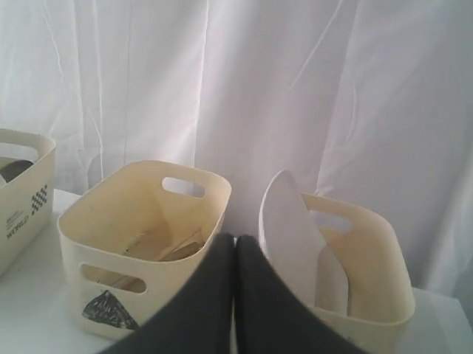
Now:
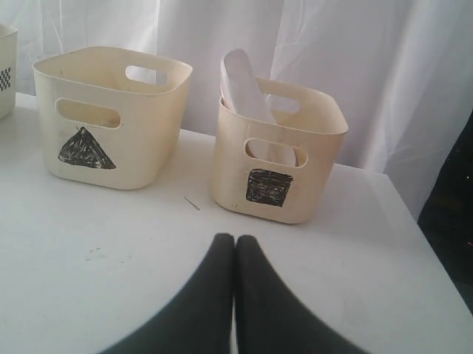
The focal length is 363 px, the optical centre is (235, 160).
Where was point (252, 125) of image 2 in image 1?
hidden
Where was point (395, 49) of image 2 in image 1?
[467, 153]
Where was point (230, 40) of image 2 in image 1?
[274, 141]
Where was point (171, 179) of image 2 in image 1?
hidden
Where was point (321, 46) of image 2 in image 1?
[376, 150]
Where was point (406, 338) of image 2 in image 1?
out of view
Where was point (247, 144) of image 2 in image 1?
hidden
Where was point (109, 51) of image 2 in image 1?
[145, 165]
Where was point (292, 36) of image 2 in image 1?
[343, 140]
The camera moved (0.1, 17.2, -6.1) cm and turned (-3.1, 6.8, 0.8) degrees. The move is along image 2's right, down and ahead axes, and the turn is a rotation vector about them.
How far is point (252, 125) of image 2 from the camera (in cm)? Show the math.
In image 1: hidden, so can't triangulate
Estimated depth ≈ 44.7 cm
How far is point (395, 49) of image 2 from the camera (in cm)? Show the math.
In image 1: (467, 153)
Lens distortion: small
Corrected for the turn = (467, 153) rotated by (3.1, -6.8, -0.8) degrees = (411, 132)
Disparity in y = 132 − 49 = 83 px
Pixels from centre = 132 − 160 = -28 px
Depth = (focal length × move down − pixels from centre × move ahead) ÷ disparity = (363 × 17.2 − (-28) × (-6.1)) ÷ 83 = (6243.6 − 170.8) ÷ 83 = 6072.8 ÷ 83 = 73.2 cm
